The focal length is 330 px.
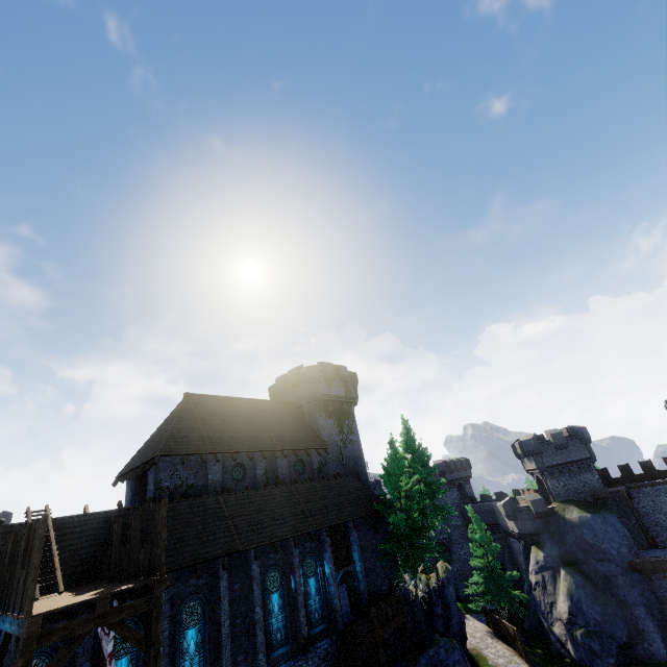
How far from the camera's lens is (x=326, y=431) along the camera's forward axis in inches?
1297

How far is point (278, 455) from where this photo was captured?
27406 mm

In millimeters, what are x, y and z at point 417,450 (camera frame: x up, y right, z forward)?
(-11503, 8231, 32719)

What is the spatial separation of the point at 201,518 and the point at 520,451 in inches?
1442

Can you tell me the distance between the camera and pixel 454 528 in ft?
161

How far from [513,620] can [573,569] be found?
11.4 meters

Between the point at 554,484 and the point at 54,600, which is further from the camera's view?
the point at 554,484

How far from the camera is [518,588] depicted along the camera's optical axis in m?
42.2

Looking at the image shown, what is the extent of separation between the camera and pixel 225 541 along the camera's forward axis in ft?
61.6

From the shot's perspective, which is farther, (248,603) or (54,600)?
(248,603)

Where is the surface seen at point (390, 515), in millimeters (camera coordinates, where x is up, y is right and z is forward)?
(-14579, 4553, 26734)

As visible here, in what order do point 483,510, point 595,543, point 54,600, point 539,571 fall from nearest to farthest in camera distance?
point 54,600 < point 595,543 < point 539,571 < point 483,510

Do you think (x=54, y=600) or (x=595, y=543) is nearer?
(x=54, y=600)

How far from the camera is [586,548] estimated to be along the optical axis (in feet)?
101

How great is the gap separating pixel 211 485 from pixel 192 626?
7.60 m

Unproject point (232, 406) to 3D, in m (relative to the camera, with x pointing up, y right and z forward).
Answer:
(-6.43, -8.80, 29.17)

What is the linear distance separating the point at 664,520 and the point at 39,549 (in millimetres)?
48383

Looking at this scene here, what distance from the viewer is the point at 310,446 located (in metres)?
30.0

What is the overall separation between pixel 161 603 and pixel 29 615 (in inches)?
127

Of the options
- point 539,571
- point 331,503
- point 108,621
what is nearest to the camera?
point 108,621

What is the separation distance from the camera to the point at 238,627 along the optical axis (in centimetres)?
1747

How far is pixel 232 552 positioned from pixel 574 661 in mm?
30547

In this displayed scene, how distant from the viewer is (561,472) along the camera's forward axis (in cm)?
3641
